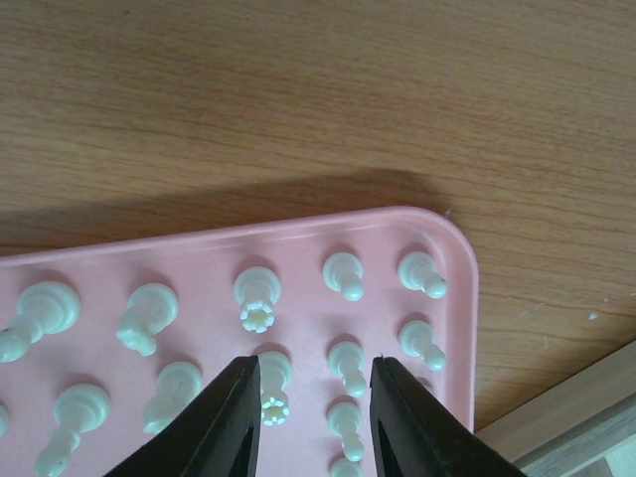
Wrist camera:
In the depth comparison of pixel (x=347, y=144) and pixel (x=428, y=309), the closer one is pixel (x=347, y=144).
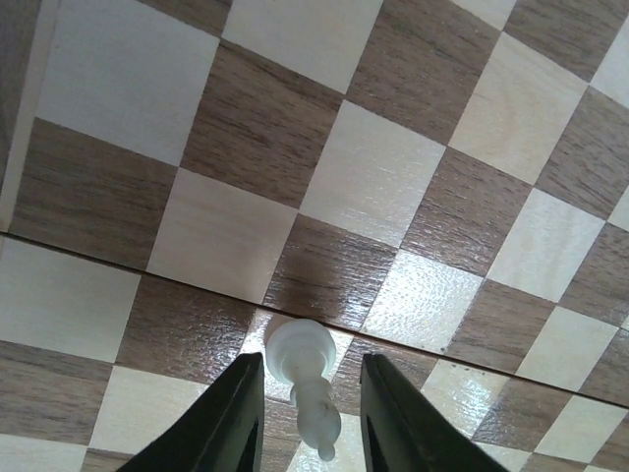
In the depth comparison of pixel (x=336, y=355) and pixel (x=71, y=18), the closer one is pixel (x=71, y=18).
